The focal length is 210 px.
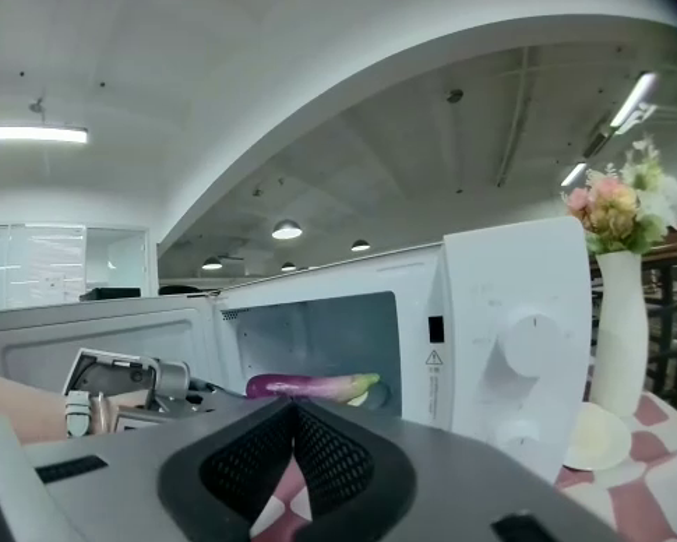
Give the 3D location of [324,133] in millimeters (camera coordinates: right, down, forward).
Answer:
(-129, -1826, 2605)

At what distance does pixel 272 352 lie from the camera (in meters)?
0.42

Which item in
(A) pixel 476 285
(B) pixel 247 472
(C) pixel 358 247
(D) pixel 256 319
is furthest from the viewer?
(C) pixel 358 247

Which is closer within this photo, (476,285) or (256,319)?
(476,285)

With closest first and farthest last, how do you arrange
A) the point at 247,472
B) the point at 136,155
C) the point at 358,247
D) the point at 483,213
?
the point at 247,472 → the point at 136,155 → the point at 483,213 → the point at 358,247

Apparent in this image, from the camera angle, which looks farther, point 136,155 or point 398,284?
point 136,155

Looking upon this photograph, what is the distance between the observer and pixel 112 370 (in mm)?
100

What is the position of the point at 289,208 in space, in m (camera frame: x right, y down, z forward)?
(-0.957, -1.276, 4.164)

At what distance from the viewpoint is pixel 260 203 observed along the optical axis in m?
3.72

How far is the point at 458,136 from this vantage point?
2751mm

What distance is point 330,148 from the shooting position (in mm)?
2914

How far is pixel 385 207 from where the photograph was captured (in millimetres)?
4780

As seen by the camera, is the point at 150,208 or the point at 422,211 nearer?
the point at 150,208

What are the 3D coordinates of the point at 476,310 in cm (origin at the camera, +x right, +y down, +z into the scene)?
(9.3, 2.4, 13.1)

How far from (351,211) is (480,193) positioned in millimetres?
2840

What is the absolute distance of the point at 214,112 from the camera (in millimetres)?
1764

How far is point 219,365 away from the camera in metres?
0.29

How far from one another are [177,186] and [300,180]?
1.95 metres

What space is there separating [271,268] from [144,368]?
5657mm

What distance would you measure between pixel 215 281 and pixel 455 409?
18.757 ft

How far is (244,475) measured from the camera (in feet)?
0.17

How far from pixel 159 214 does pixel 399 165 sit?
3.94 meters

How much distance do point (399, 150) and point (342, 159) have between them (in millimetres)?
887
